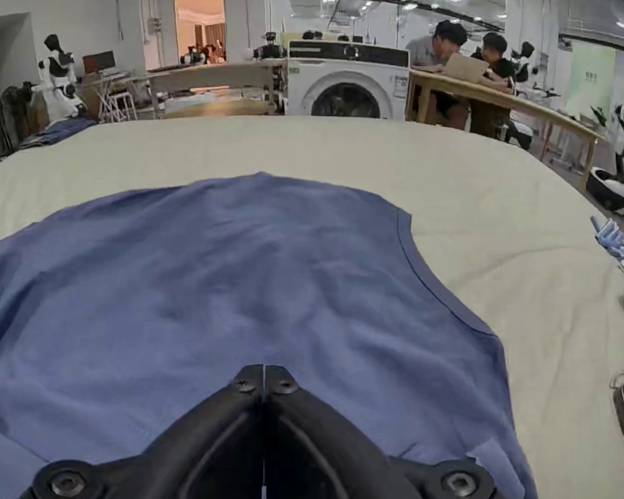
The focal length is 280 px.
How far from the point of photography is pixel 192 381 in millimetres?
173

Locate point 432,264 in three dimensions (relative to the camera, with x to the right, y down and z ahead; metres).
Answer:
(0.132, 0.017, 0.294)

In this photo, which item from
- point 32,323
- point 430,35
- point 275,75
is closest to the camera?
point 32,323

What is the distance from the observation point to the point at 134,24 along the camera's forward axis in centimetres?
360.7

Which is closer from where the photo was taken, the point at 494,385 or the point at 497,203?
the point at 494,385

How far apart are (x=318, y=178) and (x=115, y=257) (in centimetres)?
31.3

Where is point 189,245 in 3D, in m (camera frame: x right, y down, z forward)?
(-0.130, -0.005, 0.284)

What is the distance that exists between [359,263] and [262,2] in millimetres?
6409

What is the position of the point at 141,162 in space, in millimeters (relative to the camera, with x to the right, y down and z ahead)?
(-339, -178, 484)

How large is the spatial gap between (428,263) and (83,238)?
415mm

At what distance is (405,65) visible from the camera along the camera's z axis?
112.7cm

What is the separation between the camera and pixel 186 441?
6.6 centimetres

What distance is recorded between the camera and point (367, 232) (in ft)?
1.05

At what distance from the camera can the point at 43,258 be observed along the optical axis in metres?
0.24

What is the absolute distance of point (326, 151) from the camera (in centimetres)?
55.6

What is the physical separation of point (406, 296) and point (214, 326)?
0.17m

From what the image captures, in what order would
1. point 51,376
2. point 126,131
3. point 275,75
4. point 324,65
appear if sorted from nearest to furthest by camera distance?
1. point 51,376
2. point 126,131
3. point 324,65
4. point 275,75

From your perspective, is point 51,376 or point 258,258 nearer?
point 51,376

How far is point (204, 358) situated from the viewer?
0.19 meters

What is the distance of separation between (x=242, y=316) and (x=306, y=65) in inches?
50.53

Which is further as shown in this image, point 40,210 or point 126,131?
point 126,131

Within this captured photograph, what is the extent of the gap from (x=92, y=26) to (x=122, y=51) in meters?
0.89

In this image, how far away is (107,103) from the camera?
3144 mm
